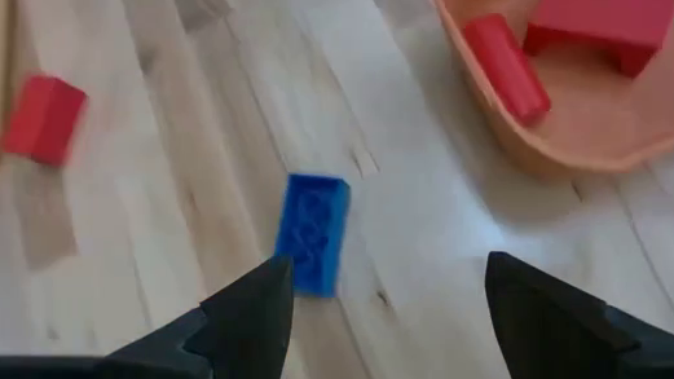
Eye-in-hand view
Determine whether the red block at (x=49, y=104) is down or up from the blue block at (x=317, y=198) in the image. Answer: up
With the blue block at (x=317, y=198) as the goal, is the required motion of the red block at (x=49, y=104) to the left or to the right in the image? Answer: right
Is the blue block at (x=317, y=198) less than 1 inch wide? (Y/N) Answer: N
